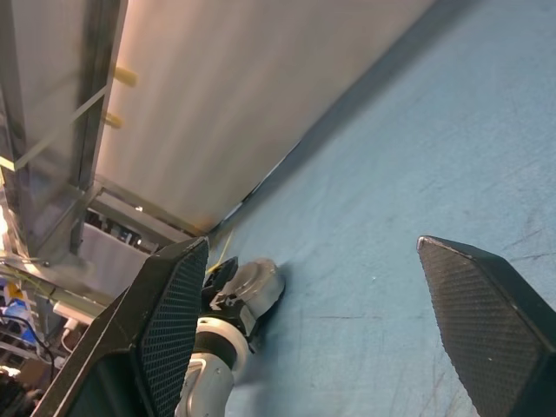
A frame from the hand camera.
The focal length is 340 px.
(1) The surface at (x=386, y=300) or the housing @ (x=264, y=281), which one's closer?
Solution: the surface at (x=386, y=300)
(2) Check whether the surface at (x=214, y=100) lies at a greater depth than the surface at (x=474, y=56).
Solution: yes
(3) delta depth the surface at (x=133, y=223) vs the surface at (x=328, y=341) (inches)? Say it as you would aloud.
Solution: thirty-one inches
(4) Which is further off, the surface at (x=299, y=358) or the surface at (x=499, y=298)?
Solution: the surface at (x=299, y=358)
